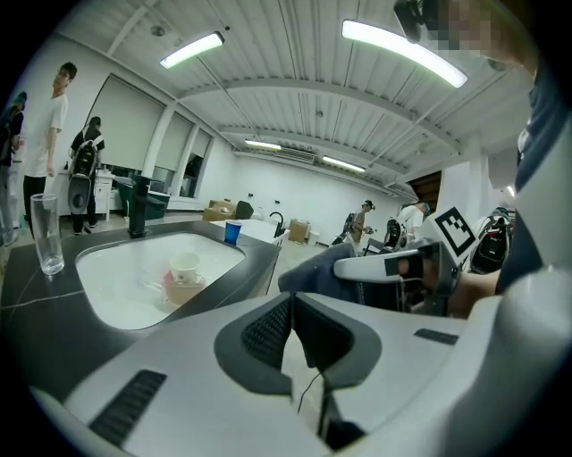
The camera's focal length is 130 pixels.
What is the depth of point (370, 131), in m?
2.159
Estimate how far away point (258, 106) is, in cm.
236.9
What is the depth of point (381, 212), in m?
4.444
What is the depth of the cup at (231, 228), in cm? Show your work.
Physical size ≈ 9.1 cm
Edges: (227, 242), (234, 220)
Size in pixels = √((234 − 227)² + (242 − 220)²) = 23 px
Distance from the camera = focal length × physical size ÷ size in pixels = 130 × 9.1 ÷ 23 = 51.4 cm
